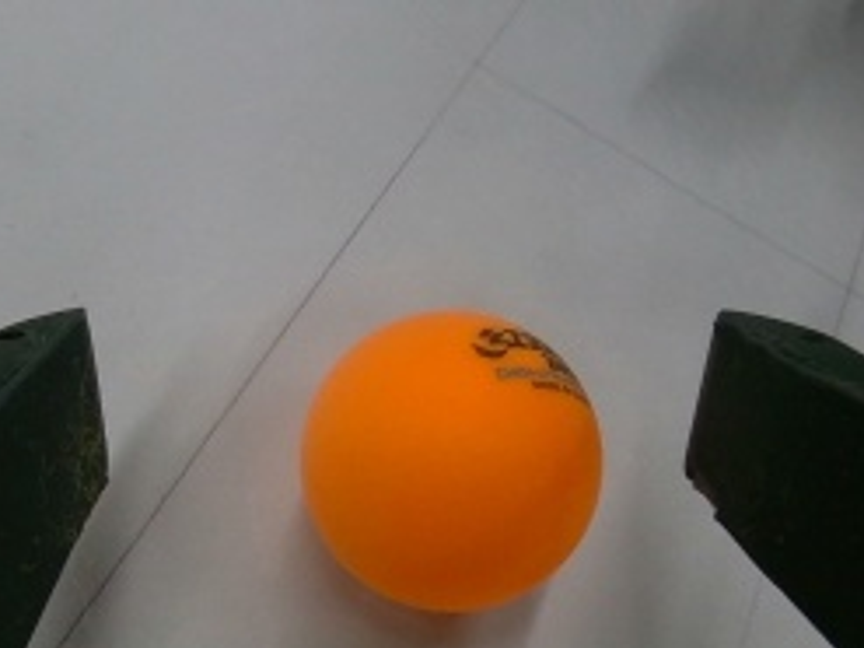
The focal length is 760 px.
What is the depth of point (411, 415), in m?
0.088
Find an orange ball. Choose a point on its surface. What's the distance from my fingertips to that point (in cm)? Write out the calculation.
Where the fingertips would meet: at (382, 388), depth ≈ 10.8 cm
Orange ball: at (449, 464), depth ≈ 8.6 cm
Forward = object depth - fingertip depth = 8.6 - 10.8 = -2.2 cm
Right of the fingertips ≈ 0.7 cm
Down from the fingertips ≈ 1.0 cm
Total distance = √(forward² + right² + down²) = √((-2.2)² + 0.7² + 1.0²) = 2.5 cm
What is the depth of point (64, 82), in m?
0.140
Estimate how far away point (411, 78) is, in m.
0.158
